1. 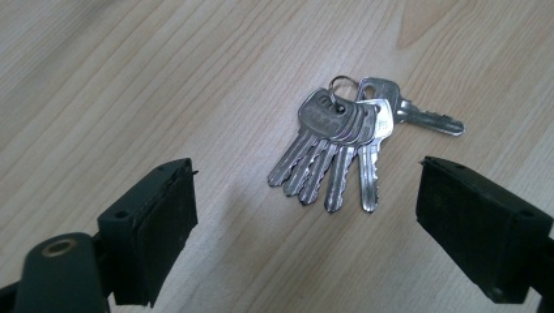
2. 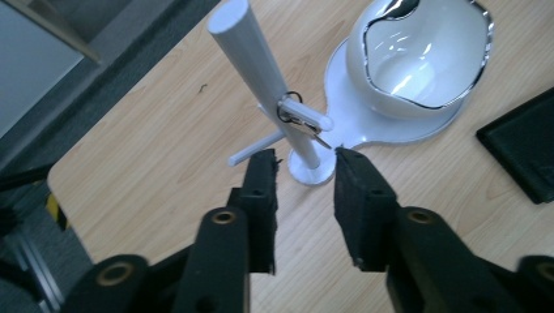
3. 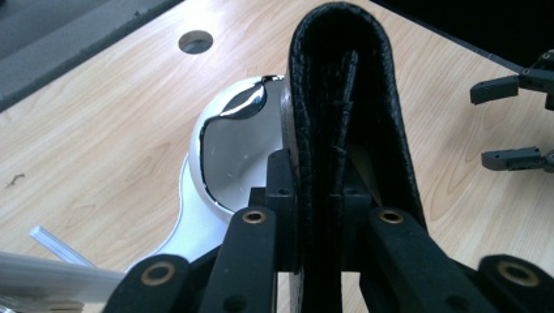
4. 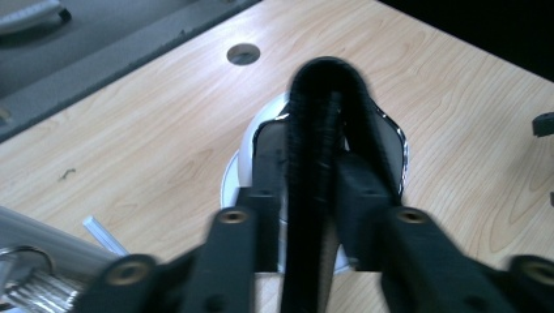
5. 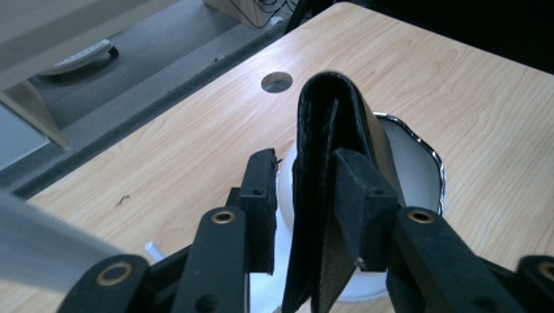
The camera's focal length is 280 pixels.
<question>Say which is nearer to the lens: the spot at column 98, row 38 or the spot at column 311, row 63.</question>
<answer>Of the spot at column 98, row 38 and the spot at column 311, row 63, the one in front from the camera's view is the spot at column 311, row 63.</answer>
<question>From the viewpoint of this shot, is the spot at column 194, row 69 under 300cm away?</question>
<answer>Yes</answer>
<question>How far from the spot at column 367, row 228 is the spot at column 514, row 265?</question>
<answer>The distance from the spot at column 514, row 265 to the spot at column 367, row 228 is 27.2cm.</answer>
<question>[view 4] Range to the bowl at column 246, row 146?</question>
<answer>The range from the camera to the bowl at column 246, row 146 is 20.7cm.</answer>
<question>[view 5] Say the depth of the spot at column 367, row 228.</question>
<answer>Looking through the camera, the spot at column 367, row 228 is about 7.6cm away.</answer>
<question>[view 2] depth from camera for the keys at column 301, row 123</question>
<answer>The range from the camera to the keys at column 301, row 123 is 17.2cm.</answer>
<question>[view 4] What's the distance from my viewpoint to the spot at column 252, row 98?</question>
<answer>The z-distance from the camera to the spot at column 252, row 98 is 36.7cm.</answer>
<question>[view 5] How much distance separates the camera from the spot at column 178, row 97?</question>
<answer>The depth at the spot at column 178, row 97 is 130.0cm.</answer>
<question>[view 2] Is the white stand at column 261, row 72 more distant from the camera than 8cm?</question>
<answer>Yes</answer>
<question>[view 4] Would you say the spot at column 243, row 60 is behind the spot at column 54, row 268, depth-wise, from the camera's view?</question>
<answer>Yes</answer>
